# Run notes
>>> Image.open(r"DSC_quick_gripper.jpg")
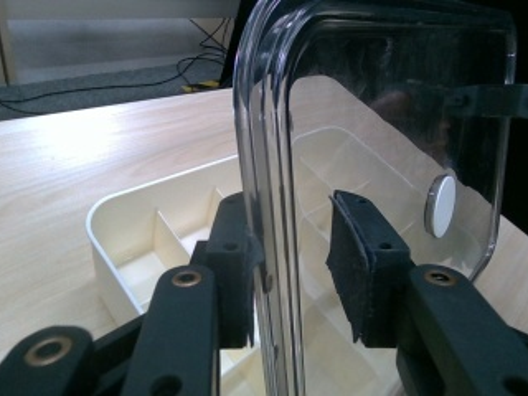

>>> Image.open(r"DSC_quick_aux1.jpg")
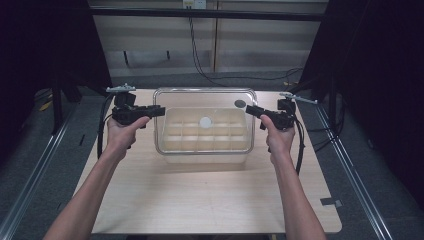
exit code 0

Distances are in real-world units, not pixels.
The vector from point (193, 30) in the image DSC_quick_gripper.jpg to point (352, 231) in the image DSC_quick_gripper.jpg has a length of 212.5cm.
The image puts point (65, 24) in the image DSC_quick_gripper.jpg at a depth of 162.5cm.
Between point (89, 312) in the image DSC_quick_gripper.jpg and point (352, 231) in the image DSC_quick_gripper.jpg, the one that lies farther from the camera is point (89, 312) in the image DSC_quick_gripper.jpg.
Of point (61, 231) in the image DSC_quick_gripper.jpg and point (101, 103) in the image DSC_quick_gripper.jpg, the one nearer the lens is point (61, 231) in the image DSC_quick_gripper.jpg.
